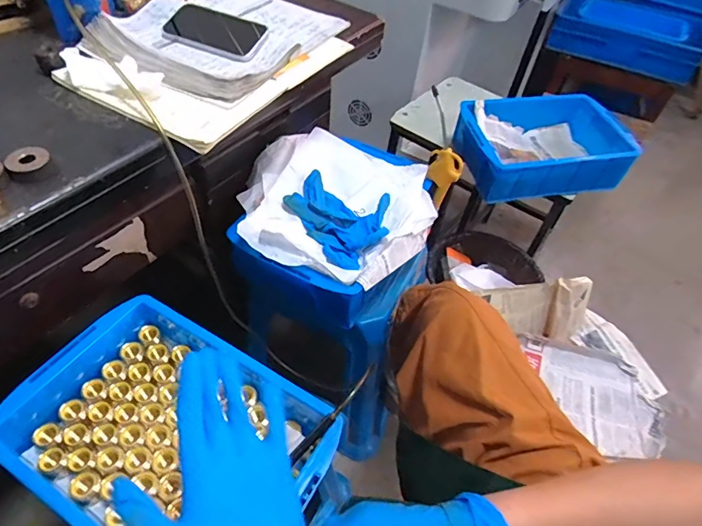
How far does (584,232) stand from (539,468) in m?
1.542

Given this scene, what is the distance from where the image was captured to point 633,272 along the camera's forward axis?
1461mm

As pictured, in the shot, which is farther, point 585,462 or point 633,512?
point 585,462

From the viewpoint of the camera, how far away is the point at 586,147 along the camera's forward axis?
3.548 feet

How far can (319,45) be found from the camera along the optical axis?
697mm

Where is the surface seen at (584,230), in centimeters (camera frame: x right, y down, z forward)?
(92.9, -12.9, 177.4)

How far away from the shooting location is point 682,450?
3.524ft

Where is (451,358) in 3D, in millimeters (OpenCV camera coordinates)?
(123, 118, 551)

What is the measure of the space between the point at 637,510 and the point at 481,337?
0.247 metres

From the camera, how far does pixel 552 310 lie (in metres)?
1.022

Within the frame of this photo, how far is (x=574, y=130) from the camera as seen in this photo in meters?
1.074

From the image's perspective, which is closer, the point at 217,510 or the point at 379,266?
the point at 217,510

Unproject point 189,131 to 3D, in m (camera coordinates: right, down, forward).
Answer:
(-0.198, -0.162, 0.548)

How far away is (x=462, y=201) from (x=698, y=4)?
1.158m

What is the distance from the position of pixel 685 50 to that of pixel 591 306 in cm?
82.3

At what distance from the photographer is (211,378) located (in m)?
0.367

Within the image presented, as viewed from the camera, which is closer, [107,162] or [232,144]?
[107,162]

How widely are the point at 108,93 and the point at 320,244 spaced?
34.3 centimetres

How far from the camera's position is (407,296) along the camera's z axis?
0.781 metres

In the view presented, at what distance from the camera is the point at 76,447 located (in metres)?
0.538

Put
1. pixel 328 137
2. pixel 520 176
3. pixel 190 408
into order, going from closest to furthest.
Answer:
pixel 190 408 < pixel 328 137 < pixel 520 176

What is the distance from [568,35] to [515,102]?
2.231ft

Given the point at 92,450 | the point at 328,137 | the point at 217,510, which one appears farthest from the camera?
the point at 328,137
